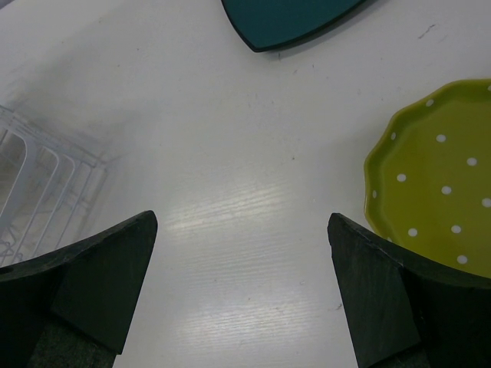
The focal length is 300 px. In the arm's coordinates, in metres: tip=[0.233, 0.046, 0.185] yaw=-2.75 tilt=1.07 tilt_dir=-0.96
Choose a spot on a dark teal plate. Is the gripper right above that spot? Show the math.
Dark teal plate: pixel (268, 24)
Going straight down, the gripper lands at: (313, 224)
Gap right in the image ≈ -0.038 m
Gap up in the image ≈ 0.222 m
Image right, in the arm's axes = (cos(yaw), sin(yaw)) = (cos(-2.75), sin(-2.75)) = (-0.924, -0.382)
Image up, in the arm's axes = (-sin(yaw), cos(yaw)) = (0.382, -0.924)
Move = gap right · image right + gap up · image up = -0.038 · (-0.924, -0.382) + 0.222 · (0.382, -0.924) = (0.120, -0.191) m
New position = tip + move = (0.233, 0.046) + (0.120, -0.191) = (0.353, -0.145) m
Length of the move = √(0.120² + (-0.191)²) = 0.226 m
Lined up (within 0.02 m)? 0.226 ≥ 0.02, so no
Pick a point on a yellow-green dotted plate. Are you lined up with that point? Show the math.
Yellow-green dotted plate: pixel (428, 166)
Going straight down, the gripper lands at: (313, 224)
Gap right in the image ≈ 0.108 m
Gap up in the image ≈ 0.052 m
Image right, in the arm's axes = (cos(yaw), sin(yaw)) = (cos(-2.75), sin(-2.75)) = (-0.924, -0.382)
Image up, in the arm's axes = (-sin(yaw), cos(yaw)) = (0.382, -0.924)
Move = gap right · image right + gap up · image up = 0.108 · (-0.924, -0.382) + 0.052 · (0.382, -0.924) = (-0.080, -0.089) m
New position = tip + move = (0.233, 0.046) + (-0.080, -0.089) = (0.153, -0.043) m
Length of the move = √((-0.080)² + (-0.089)²) = 0.120 m
Lined up (within 0.02 m)? 0.120 ≥ 0.02, so no
